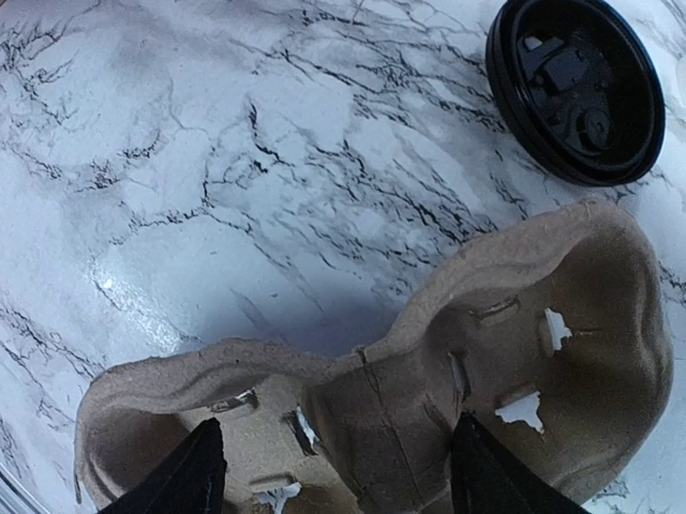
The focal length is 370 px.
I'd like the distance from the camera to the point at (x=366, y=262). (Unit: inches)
5.3 in
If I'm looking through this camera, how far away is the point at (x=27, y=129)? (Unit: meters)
0.135 m
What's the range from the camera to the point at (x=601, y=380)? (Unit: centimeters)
10.4 cm
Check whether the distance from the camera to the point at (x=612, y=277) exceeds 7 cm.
yes
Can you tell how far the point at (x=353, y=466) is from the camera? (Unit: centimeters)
8.8 cm
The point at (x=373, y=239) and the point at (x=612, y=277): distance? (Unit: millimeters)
87 mm
